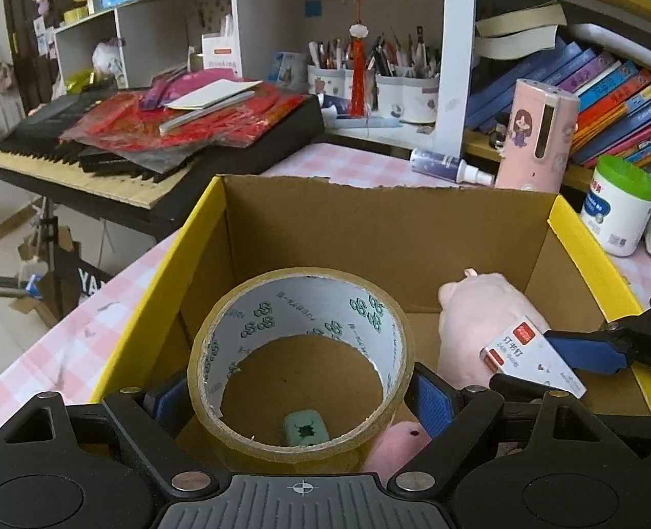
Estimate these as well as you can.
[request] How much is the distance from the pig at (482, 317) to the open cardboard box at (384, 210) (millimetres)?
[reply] ~93 mm
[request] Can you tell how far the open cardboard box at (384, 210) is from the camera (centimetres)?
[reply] ~24.7 cm
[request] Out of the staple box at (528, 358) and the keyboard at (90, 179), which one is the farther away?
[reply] The keyboard
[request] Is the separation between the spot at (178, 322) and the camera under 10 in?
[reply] Yes
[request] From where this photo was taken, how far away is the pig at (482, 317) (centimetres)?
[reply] ~20.9 cm
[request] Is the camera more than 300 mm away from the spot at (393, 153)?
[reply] Yes
